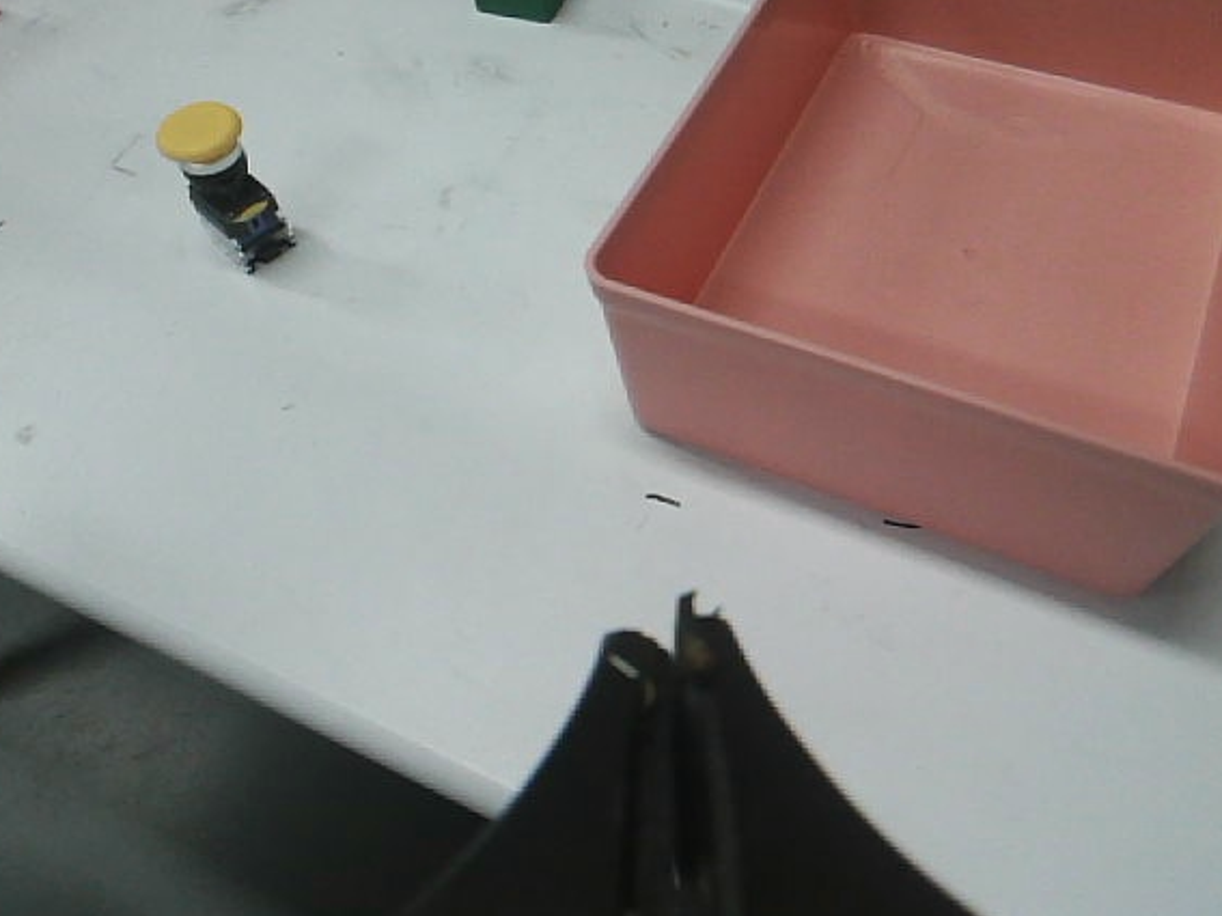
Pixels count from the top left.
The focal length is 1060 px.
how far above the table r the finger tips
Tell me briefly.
I'd estimate 270mm.
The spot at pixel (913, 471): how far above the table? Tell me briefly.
Its height is 44mm.
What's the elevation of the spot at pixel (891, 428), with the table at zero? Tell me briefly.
It's 69mm up.
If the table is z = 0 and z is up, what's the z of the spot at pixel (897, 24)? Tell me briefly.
It's 16mm up.
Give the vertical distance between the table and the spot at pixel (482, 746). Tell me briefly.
Its height is 0mm.
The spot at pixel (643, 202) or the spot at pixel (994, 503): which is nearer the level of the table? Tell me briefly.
The spot at pixel (994, 503) is lower.
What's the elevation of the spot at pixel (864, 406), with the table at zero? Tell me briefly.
Its height is 78mm.
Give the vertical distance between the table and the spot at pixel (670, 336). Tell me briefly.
Its height is 82mm.
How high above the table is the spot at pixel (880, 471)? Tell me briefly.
It's 36mm up.
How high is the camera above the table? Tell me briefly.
It's 383mm up.
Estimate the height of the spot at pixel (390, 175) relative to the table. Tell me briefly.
It's 0mm up.
